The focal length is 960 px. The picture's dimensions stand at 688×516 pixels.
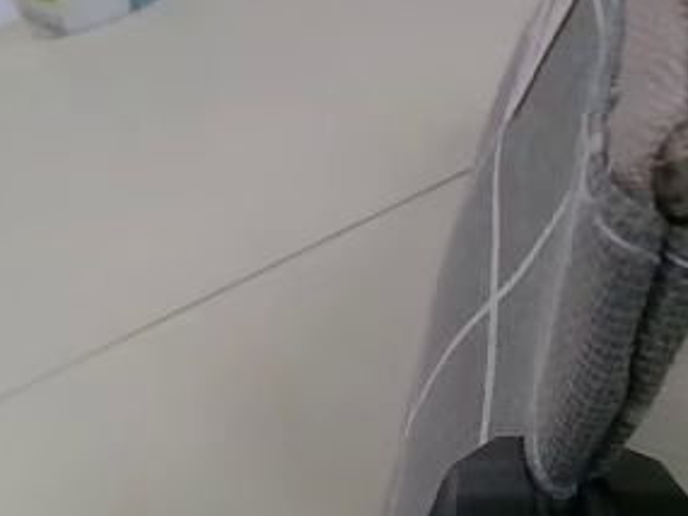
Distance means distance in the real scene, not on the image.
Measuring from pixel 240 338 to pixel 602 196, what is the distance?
0.19 meters

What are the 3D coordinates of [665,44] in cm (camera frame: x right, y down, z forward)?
(2.3, -1.5, 6.9)

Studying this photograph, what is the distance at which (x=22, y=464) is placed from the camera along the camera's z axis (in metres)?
0.24

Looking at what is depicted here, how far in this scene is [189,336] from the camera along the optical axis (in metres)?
0.26

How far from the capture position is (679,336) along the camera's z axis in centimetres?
6.9

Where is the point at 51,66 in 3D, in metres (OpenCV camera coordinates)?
(-0.139, -0.091, 0.495)

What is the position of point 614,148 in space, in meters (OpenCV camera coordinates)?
(0.019, -0.008, 0.067)

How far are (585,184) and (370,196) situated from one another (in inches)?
8.69

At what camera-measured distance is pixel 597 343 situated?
0.230 ft

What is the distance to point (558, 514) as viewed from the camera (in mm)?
77

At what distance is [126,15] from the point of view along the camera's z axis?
20.52 inches

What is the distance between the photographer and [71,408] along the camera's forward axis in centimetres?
24.9

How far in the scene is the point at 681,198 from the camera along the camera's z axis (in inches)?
2.54

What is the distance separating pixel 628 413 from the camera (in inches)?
2.86
